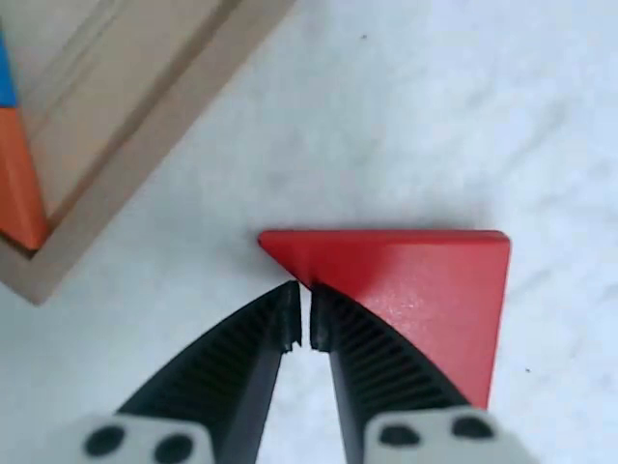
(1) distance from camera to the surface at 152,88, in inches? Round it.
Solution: Estimated at 4 inches.
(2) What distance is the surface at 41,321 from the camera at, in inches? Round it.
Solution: Its depth is about 5 inches.
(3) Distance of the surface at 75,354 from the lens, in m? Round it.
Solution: 0.13 meters, roughly.
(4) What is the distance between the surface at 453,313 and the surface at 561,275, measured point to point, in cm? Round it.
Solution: 4 centimeters or so.
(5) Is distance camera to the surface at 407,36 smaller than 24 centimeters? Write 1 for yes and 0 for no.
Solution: 1
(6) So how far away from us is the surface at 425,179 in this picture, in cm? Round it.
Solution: It's roughly 13 centimeters from the lens.
